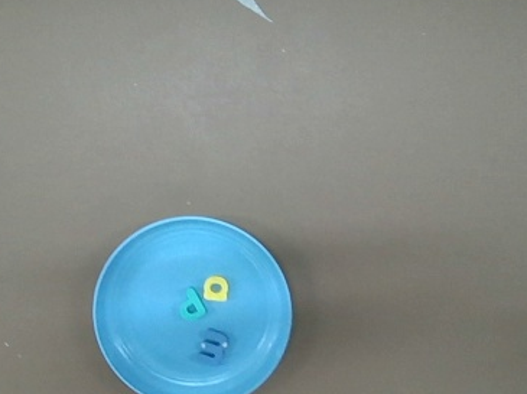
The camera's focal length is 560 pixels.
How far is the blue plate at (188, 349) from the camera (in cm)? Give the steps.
Real size ≈ 19.7 cm
Edge pixels: (93, 313), (290, 313)
Size in pixels = 290 - 93 = 197 px
Depth = focal length · real size / size in pixels = 560 · 19.7 / 197 = 56.0 cm
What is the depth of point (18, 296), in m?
0.585
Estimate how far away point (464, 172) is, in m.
0.557
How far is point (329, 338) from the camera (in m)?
0.579
